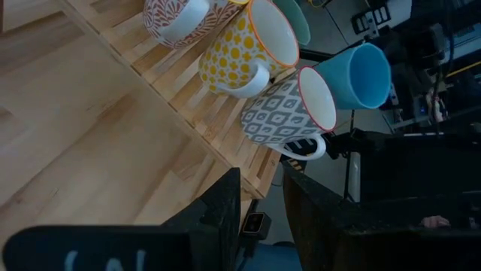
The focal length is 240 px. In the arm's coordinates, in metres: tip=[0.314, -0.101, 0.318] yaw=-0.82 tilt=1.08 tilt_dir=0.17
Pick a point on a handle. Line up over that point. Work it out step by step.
Handle: at (174, 32)
Where the gripper would land: (71, 234)
Gap right in the picture: about -0.010 m (as if seen from straight overhead; perspective puts the point's pixel right of the landing spot)
Gap up in the picture: about 0.175 m
Picture right, in the arm's axes = (cos(yaw), sin(yaw)) = (cos(-0.82), sin(-0.82)) = (0.682, -0.731)
Picture up, in the arm's axes = (-sin(yaw), cos(yaw)) = (0.731, 0.682)
Move = gap right * picture right + gap up * picture up = -0.010 * (0.682, -0.731) + 0.175 * (0.731, 0.682) = (0.121, 0.127) m
New position = tip + move = (0.314, -0.101) + (0.121, 0.127) = (0.435, 0.026) m
Distance to move = sqrt(0.121^2 + 0.127^2) = 0.175 m
Already lined up (within 0.02 m)? 0.175 >= 0.02, so no
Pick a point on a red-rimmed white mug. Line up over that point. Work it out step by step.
Red-rimmed white mug: at (289, 115)
Where the gripper would land: (71, 234)
Gap right in the picture: about 0.114 m
Gap up in the picture: about 0.111 m
Picture right, in the arm's axes = (cos(yaw), sin(yaw)) = (cos(-0.82), sin(-0.82)) = (0.682, -0.731)
Picture up, in the arm's axes = (-sin(yaw), cos(yaw)) = (0.731, 0.682)
Move = gap right * picture right + gap up * picture up = 0.114 * (0.682, -0.731) + 0.111 * (0.731, 0.682) = (0.159, -0.008) m
New position = tip + move = (0.314, -0.101) + (0.159, -0.008) = (0.473, -0.109) m
Distance to move = sqrt(0.159^2 + (-0.008)^2) = 0.159 m
Already lined up (within 0.02 m)? 0.159 >= 0.02, so no
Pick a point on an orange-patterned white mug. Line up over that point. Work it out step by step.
Orange-patterned white mug: at (252, 51)
Where the gripper would land: (71, 234)
Gap right in the picture: about 0.055 m
Gap up in the picture: about 0.162 m
Picture right, in the arm's axes = (cos(yaw), sin(yaw)) = (cos(-0.82), sin(-0.82)) = (0.682, -0.731)
Picture up, in the arm's axes = (-sin(yaw), cos(yaw)) = (0.731, 0.682)
Move = gap right * picture right + gap up * picture up = 0.055 * (0.682, -0.731) + 0.162 * (0.731, 0.682) = (0.156, 0.070) m
New position = tip + move = (0.314, -0.101) + (0.156, 0.070) = (0.470, -0.031) m
Distance to move = sqrt(0.156^2 + 0.070^2) = 0.171 m
Already lined up (within 0.02 m)? 0.171 >= 0.02, so no
